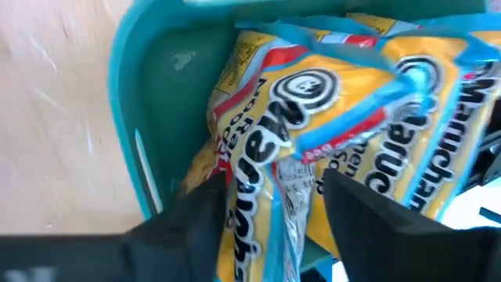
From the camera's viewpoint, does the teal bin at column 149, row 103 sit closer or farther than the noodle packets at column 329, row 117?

farther

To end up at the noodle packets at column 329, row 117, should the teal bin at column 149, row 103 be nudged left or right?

right

